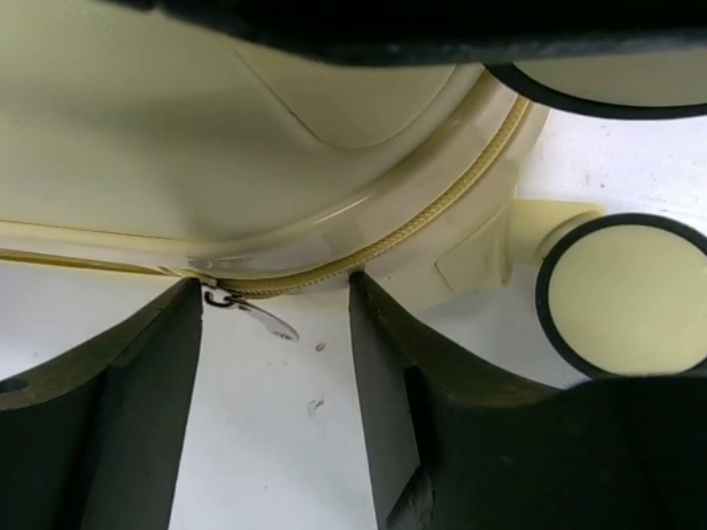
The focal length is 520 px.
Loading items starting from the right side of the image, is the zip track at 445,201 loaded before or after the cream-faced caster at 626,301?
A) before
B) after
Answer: B
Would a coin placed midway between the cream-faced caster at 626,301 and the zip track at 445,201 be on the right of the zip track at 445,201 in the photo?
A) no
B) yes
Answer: B
